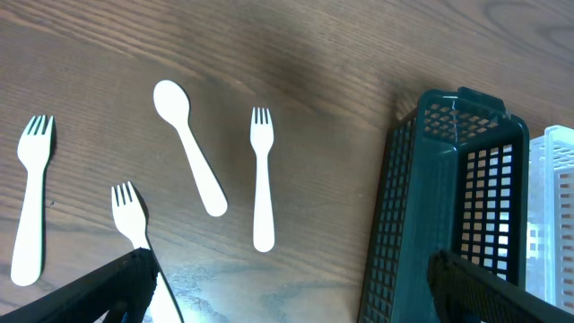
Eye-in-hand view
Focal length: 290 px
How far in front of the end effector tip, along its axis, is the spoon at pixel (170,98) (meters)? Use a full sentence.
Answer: The approach-axis offset between the TCP and the spoon at pixel (170,98) is 0.246 m.
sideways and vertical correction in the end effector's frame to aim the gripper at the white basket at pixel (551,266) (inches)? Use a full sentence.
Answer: The sideways and vertical offset from the gripper's axis to the white basket at pixel (551,266) is 10.8 in right and 6.2 in down.
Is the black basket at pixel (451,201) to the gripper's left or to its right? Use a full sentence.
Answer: Aligning the TCP with the black basket at pixel (451,201) requires a shift to the right.
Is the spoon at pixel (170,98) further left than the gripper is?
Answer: Yes
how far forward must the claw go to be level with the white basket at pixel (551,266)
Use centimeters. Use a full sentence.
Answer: Projected onto the approach axis, the distance from the fingertips to the white basket at pixel (551,266) comes to 15.3 cm.
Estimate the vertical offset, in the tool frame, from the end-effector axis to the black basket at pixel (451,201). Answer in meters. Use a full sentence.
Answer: The up/down offset of the black basket at pixel (451,201) from the tool axis, in the gripper frame, is 0.130 m down.
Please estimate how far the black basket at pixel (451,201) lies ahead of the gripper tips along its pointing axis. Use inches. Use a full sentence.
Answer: Depth-wise, along the approach, the black basket at pixel (451,201) lies in front of the fingers by 9.1 in.
